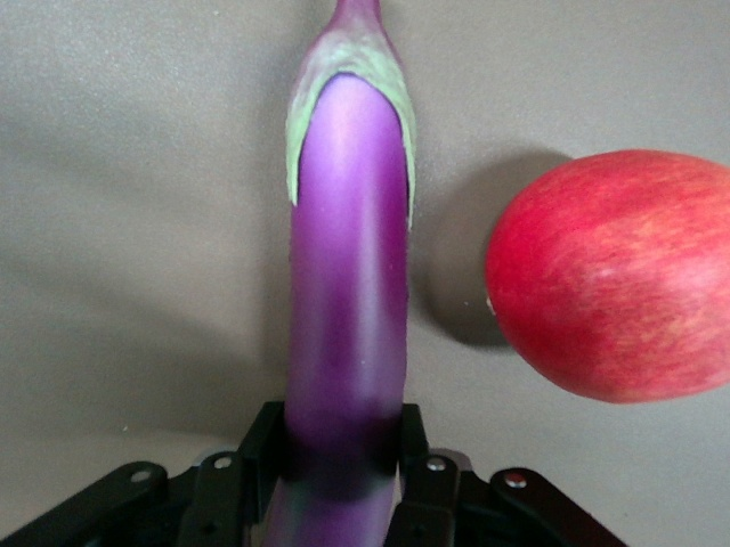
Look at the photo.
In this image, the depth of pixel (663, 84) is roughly 16.2 centimeters.
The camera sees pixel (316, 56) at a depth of 11.4 centimeters.
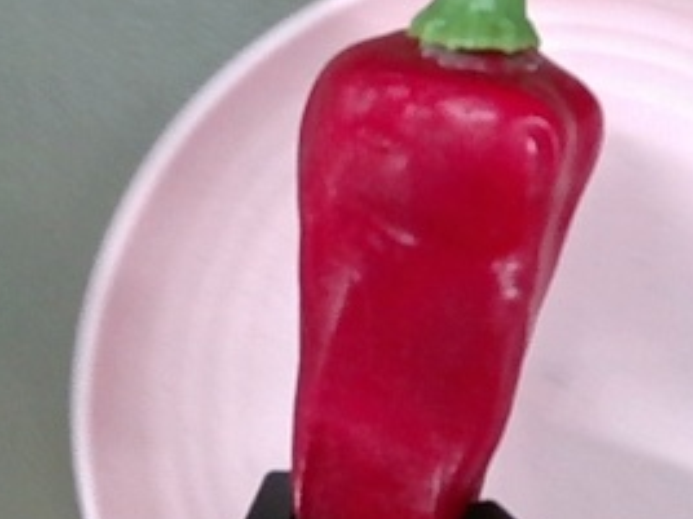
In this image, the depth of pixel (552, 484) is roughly 22.2 centimeters.
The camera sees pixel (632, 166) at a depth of 21.2 centimeters.
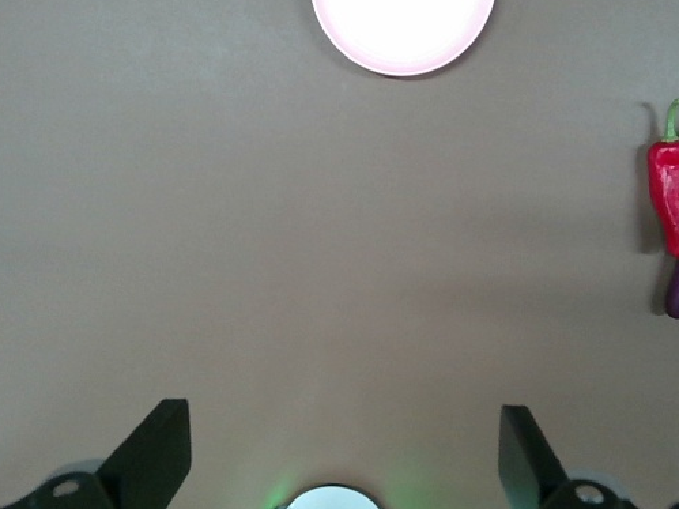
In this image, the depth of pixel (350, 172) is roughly 62.4 centimeters.
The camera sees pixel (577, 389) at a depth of 66.7 centimeters.
